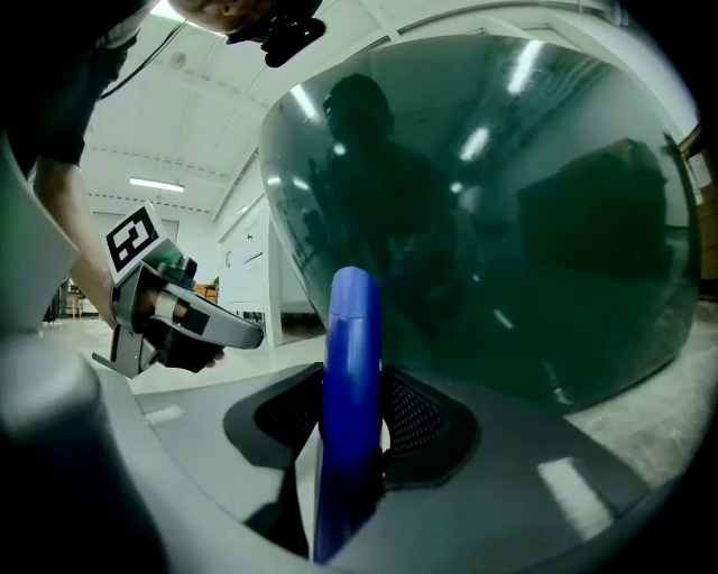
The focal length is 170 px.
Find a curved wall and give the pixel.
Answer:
(515, 224)

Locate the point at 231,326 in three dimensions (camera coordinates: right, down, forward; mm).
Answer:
(-117, 40, 135)

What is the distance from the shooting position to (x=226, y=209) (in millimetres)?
3167

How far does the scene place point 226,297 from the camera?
108.1 centimetres

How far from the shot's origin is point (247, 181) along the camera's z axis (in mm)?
2297

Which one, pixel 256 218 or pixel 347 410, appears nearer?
pixel 347 410

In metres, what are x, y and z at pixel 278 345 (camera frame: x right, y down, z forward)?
(-0.346, 0.271, 0.685)

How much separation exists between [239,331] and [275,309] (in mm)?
607

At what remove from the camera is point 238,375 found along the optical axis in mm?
402

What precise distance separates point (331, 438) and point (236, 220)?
1266 mm

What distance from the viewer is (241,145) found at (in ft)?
6.638

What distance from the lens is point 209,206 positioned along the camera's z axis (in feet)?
11.523

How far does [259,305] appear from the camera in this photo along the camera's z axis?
29.11 inches

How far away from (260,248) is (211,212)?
16.814ft

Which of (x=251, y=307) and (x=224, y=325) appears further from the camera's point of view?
(x=251, y=307)

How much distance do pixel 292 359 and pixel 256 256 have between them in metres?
0.532

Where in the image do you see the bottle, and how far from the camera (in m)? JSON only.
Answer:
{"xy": [350, 382], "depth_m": 0.080}

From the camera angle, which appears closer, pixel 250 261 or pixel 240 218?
pixel 250 261

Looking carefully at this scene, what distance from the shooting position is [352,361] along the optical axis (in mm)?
85
